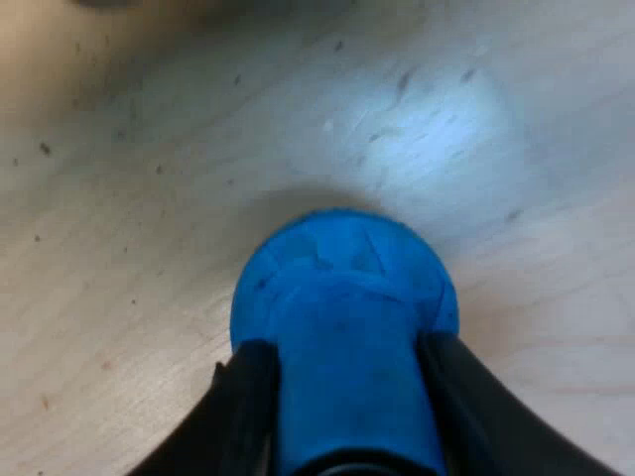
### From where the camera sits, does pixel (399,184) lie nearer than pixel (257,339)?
No

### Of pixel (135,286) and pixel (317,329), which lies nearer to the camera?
pixel (317,329)

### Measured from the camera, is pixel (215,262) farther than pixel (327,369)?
Yes

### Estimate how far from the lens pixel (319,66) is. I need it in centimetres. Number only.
15

